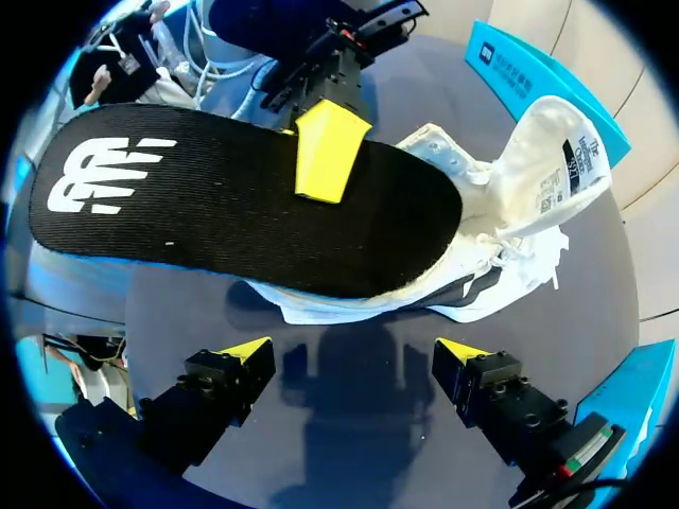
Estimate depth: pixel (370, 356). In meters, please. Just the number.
0.18
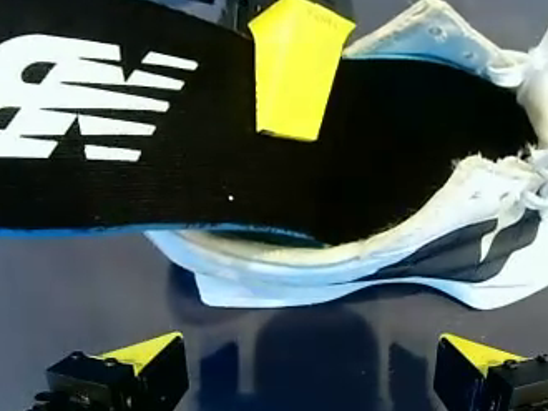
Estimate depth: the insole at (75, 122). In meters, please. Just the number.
0.07
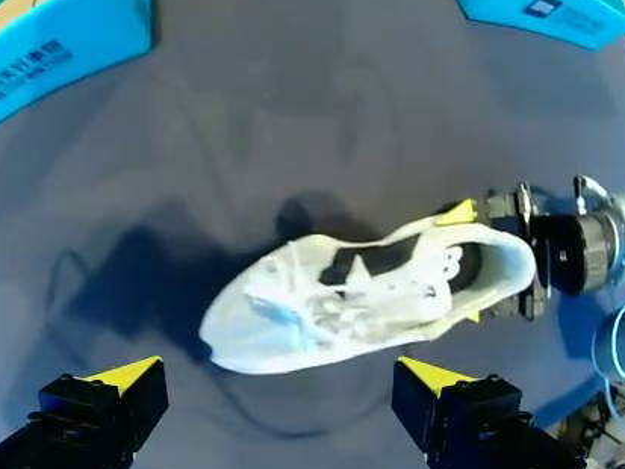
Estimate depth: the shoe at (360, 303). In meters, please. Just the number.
0.23
